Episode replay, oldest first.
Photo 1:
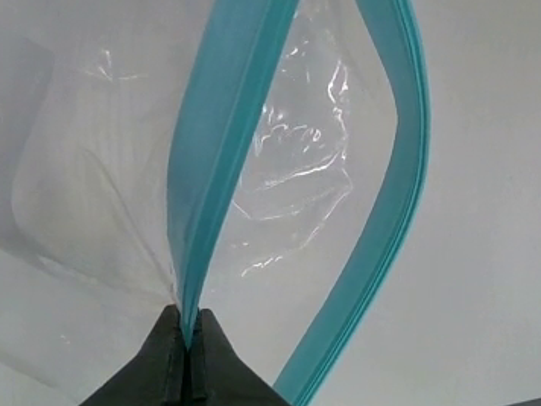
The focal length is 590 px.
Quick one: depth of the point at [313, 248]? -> Its depth is about 318 mm.
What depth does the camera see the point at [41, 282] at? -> I'd estimate 256 mm.
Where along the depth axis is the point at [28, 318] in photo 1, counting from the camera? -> The camera is 258 mm from the point at [28, 318] in photo 1.
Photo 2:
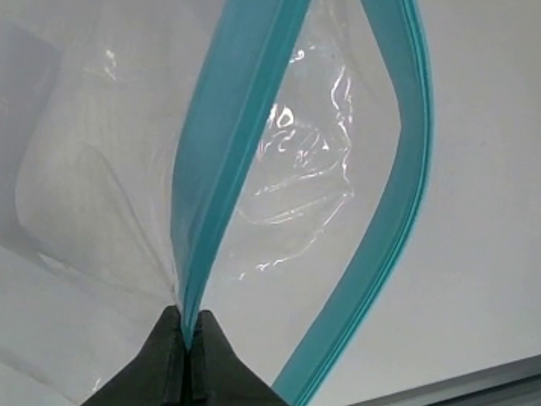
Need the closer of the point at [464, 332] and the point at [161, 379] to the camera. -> Looks like the point at [161, 379].
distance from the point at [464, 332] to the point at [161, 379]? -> Somewhere around 354 mm.
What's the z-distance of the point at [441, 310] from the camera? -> Somewhere near 393 mm.
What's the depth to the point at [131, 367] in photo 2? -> The point at [131, 367] in photo 2 sits about 98 mm away.
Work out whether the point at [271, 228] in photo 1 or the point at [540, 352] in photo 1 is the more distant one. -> The point at [540, 352] in photo 1, it's more distant.
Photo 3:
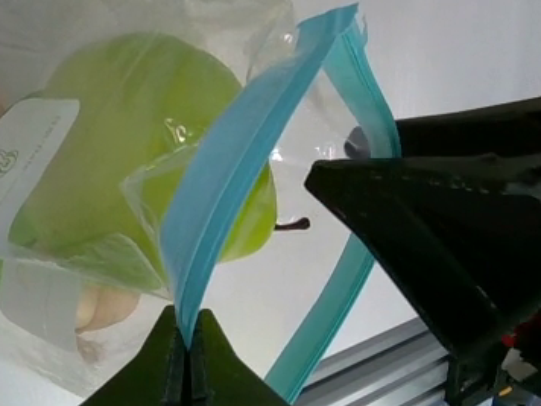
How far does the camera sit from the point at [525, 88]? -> Around 482 mm.
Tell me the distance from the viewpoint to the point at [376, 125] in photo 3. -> Maybe 191 mm.
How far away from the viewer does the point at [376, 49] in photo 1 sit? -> It's roughly 303 mm from the lens.
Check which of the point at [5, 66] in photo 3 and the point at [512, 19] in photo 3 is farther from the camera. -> It would be the point at [512, 19] in photo 3.
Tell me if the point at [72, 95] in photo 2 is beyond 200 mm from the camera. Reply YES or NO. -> YES
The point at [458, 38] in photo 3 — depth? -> 421 mm.
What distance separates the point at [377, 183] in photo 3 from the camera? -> About 193 mm.
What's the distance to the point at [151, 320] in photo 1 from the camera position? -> Close to 285 mm.
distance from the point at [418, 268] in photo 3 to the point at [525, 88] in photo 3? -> About 337 mm, straight-line.
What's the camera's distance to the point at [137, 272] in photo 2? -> It's 277 mm away.
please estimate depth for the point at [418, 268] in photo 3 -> The depth is 196 mm.
